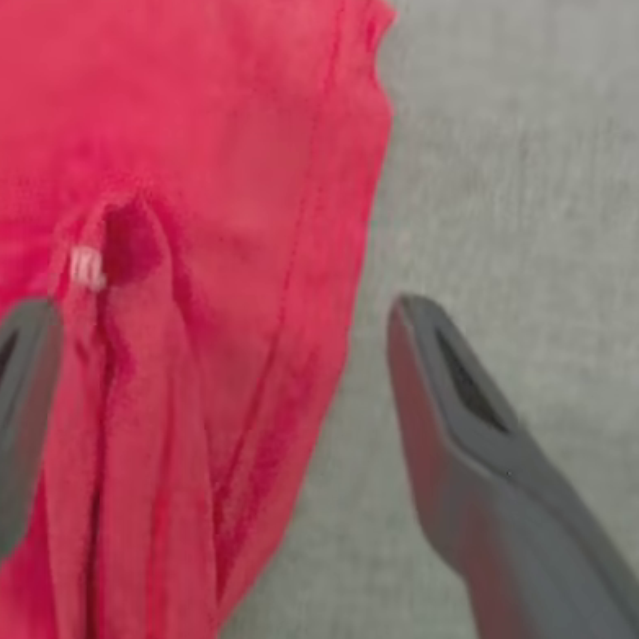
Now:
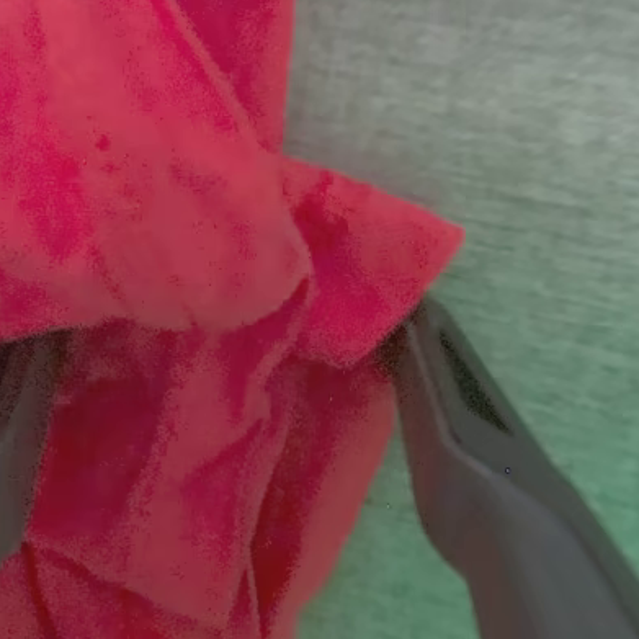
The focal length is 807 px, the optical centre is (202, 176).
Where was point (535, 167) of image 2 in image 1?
[363, 324]
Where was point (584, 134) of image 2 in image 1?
[386, 309]
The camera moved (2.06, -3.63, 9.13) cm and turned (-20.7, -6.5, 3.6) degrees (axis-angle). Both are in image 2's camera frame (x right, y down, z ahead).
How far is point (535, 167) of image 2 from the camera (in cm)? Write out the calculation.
In image 1: (363, 324)
Lens distortion: small
With the camera's turn undone = (363, 324) rotated by (20.7, 6.5, -3.6) degrees = (462, 15)
Parallax in y = 15 − 167 = -152 px
Pixels from centre = 15 − 176 = -161 px
Depth = (focal length × move down − pixels from centre × move ahead) ÷ parallax = (807 × (-3.63) − (-161) × 9.13) ÷ (-152) = (-2929.41 − (-1469.93)) ÷ (-152) = -1459.48 ÷ (-152) = 9.6 cm
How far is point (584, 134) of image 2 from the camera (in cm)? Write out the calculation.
In image 1: (386, 309)
Lens distortion: small
With the camera's turn undone = (386, 309) rotated by (20.7, 6.5, -3.6) degrees = (487, -2)
Parallax in y = -2 − 134 = -136 px
Pixels from centre = -2 − 176 = -178 px
Depth = (focal length × move down − pixels from centre × move ahead) ÷ parallax = (807 × (-3.63) − (-178) × 9.13) ÷ (-136) = (-2929.41 − (-1625.14)) ÷ (-136) = -1304.27 ÷ (-136) = 9.6 cm
